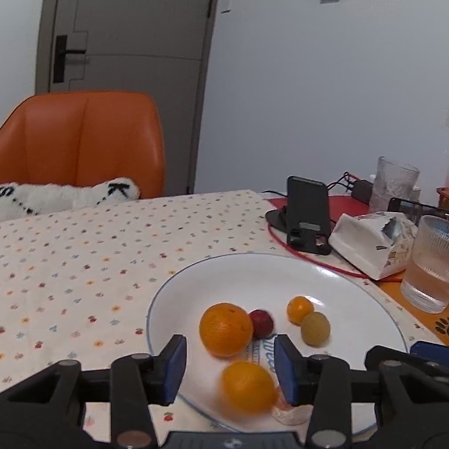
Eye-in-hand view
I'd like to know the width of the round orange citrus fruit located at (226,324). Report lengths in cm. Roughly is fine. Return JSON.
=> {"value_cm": 4}
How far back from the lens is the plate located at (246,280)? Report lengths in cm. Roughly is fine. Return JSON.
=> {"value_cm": 32}
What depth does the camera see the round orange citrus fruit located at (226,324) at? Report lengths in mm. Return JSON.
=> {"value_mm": 242}
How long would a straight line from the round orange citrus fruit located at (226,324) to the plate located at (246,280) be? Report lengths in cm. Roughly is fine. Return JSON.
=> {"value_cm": 8}
